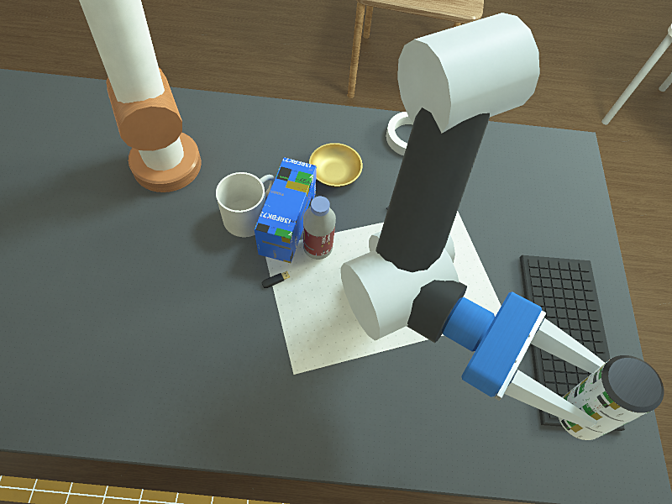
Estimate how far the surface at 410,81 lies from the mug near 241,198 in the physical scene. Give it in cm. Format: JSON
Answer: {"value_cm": 50.6}
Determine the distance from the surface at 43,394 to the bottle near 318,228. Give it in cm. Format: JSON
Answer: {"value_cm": 50.0}
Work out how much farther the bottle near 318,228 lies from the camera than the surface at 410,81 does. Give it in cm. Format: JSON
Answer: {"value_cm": 29.5}
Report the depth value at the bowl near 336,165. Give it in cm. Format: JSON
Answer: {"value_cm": 100.0}
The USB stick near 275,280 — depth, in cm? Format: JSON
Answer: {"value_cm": 86.7}
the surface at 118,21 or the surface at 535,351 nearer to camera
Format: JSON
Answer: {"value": "surface at 118,21"}
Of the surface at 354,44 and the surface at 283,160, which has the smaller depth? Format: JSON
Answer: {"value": "surface at 283,160"}
